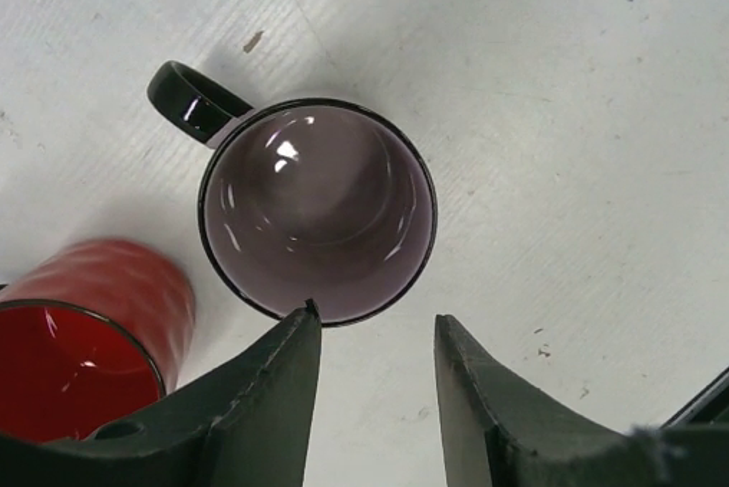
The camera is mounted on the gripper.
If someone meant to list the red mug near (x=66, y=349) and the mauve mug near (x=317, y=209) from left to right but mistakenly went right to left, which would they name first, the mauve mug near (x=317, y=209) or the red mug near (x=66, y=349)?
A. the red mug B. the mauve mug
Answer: B
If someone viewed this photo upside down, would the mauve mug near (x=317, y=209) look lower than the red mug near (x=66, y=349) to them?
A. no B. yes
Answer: B
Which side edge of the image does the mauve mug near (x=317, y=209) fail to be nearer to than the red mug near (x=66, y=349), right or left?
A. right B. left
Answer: B
